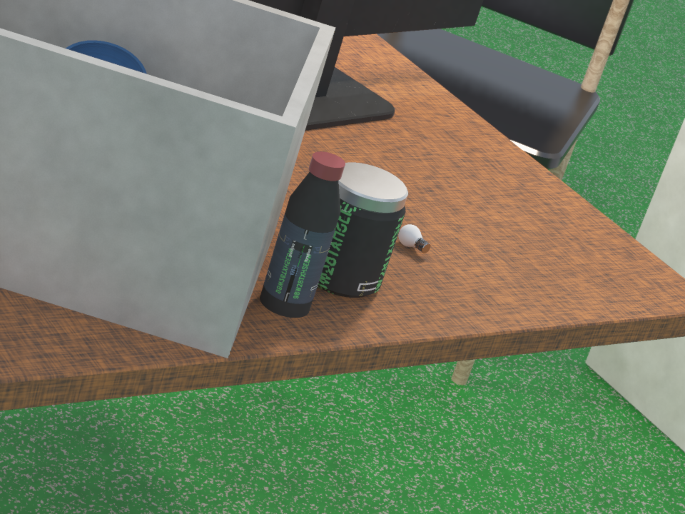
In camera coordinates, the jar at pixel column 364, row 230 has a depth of 1.55 m.
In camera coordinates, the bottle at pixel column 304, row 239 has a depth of 1.49 m.
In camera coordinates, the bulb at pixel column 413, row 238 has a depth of 1.71 m.
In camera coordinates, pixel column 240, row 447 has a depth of 2.61 m.
